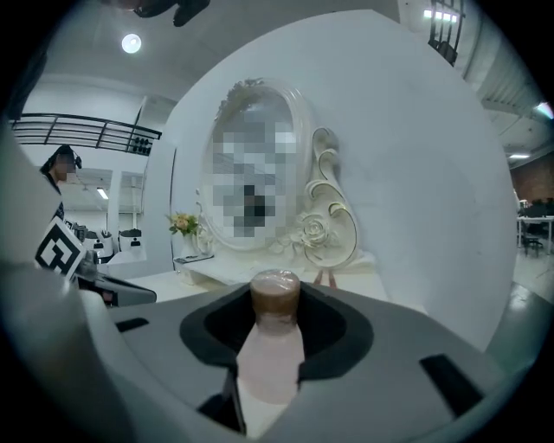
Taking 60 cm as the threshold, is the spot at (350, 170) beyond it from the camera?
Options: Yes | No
No
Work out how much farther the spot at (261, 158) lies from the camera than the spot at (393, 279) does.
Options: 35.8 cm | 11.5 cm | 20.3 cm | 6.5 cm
20.3 cm
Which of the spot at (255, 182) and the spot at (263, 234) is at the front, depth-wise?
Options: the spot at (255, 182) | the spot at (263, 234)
the spot at (263, 234)
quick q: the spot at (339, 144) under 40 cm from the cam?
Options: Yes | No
Yes
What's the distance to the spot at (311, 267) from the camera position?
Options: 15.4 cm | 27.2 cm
27.2 cm
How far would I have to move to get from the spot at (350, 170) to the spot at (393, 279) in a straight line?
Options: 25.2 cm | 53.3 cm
25.2 cm
